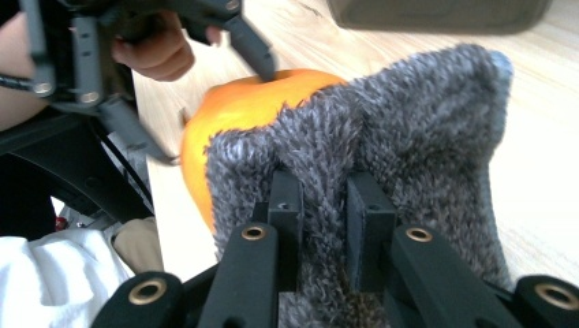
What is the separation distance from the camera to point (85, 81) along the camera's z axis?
148mm

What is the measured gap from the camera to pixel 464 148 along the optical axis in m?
0.10

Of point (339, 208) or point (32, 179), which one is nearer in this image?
point (339, 208)

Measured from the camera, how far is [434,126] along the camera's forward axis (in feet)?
0.30

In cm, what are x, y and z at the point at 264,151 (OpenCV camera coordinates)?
(-0.8, -0.4, 9.0)

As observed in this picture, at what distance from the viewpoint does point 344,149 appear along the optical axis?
87 millimetres

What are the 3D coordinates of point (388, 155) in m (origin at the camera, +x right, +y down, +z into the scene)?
(0.031, -0.003, 0.094)

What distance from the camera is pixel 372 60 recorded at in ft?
0.95

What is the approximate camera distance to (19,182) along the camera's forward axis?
1127mm

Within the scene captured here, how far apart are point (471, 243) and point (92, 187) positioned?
516mm

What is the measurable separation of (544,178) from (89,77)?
0.26 metres

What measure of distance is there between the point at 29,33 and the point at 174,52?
0.08m

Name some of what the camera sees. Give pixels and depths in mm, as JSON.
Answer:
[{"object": "grey fuzzy knit sock", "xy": [381, 137], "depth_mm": 92}]

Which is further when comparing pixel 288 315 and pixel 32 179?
pixel 32 179

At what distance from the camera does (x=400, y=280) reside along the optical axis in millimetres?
68

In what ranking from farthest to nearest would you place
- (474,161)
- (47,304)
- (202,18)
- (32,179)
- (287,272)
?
1. (32,179)
2. (47,304)
3. (202,18)
4. (474,161)
5. (287,272)

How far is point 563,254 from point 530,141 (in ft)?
0.24

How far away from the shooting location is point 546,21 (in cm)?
24.3
